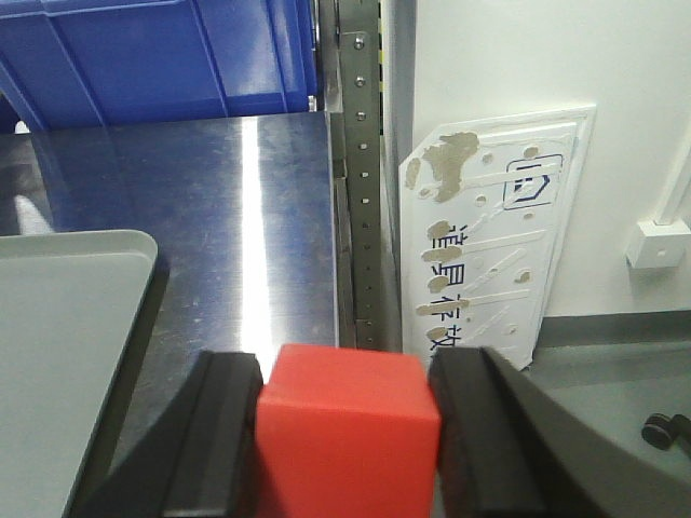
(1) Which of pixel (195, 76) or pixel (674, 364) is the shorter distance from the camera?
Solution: Pixel (195, 76), I think.
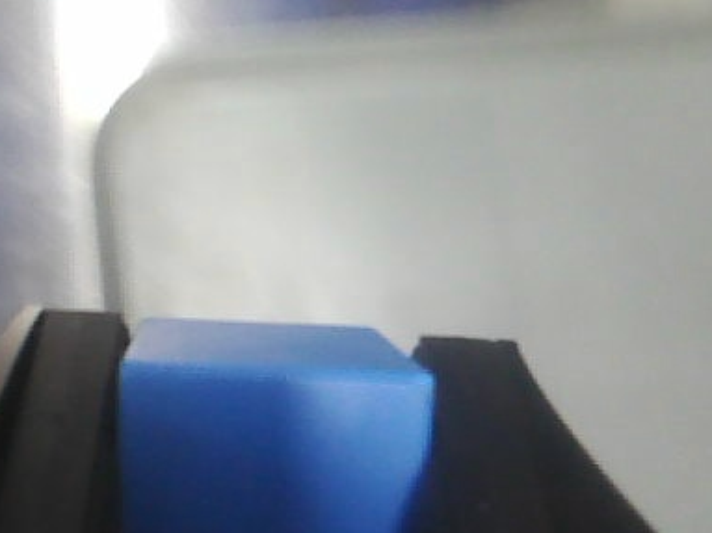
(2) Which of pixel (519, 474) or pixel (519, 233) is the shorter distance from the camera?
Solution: Pixel (519, 474), I think.
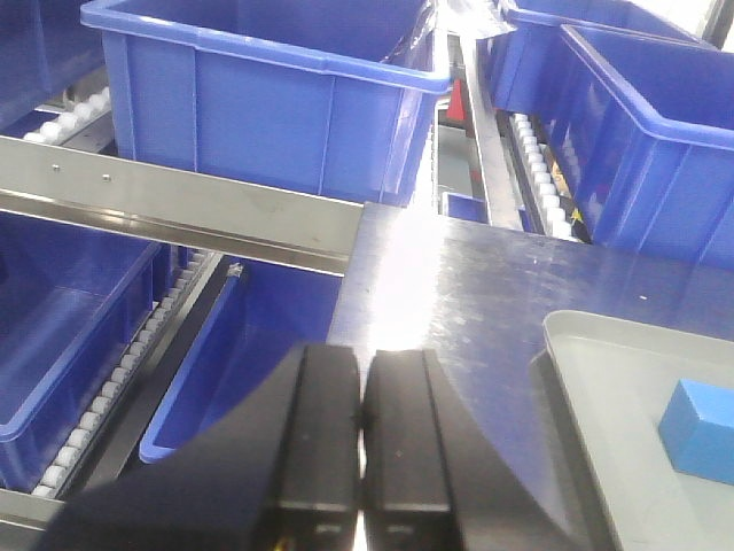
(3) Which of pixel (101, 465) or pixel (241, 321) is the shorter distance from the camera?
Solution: Pixel (101, 465), I think.
